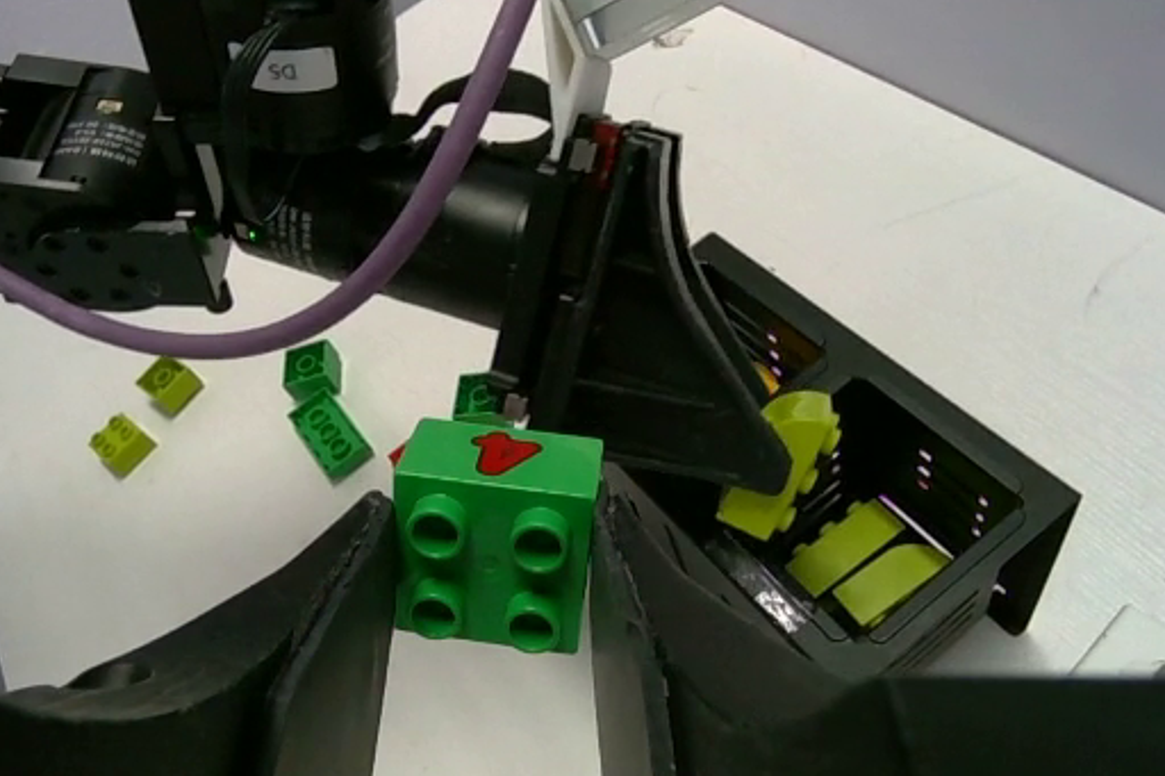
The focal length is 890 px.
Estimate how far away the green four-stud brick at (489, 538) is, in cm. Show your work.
Physical size ≈ 3.6 cm
Endpoints: (476, 641), (504, 424)
Size in the image = √((504 - 476)² + (641 - 424)²) = 219 px
Depth = focal length · physical size / size in the image = 890 · 3.6 / 219 = 14.6 cm
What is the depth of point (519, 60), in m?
0.721
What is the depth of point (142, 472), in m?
0.617
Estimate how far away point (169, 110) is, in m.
0.265
